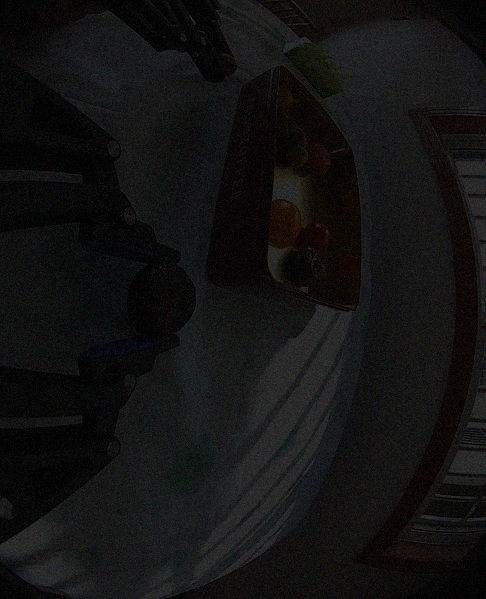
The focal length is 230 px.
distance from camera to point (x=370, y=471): 38.3 cm
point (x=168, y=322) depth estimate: 10.6 cm
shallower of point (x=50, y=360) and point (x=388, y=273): point (x=50, y=360)
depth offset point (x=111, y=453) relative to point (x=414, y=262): -39.2 cm
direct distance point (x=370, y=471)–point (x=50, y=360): 67.7 cm
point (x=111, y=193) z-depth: 6.4 cm
